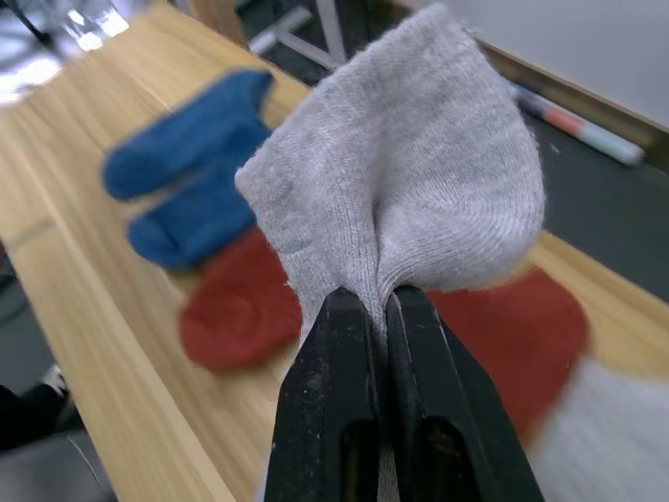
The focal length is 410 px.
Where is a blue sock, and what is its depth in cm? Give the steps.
Position in the image: (207, 130)
Edge pixels: (110, 193), (267, 91)
Size in pixels = sqrt((267 - 110)**2 + (193 - 91)**2) = 187 px
True size ~ 16.3 cm
Distance = focal length * true size / size in pixels = 410 * 16.3 / 187 = 35.7 cm
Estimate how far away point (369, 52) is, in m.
0.092
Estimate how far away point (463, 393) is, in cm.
6.2
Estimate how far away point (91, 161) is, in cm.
39.1
